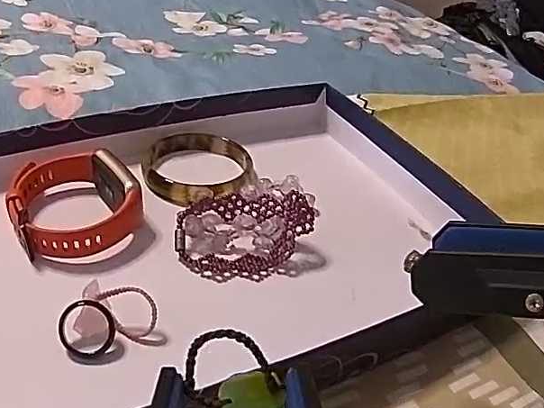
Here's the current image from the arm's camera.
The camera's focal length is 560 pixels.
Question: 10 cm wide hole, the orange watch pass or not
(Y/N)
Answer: Y

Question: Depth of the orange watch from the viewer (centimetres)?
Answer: 26.1

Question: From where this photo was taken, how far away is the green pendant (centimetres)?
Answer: 12.5

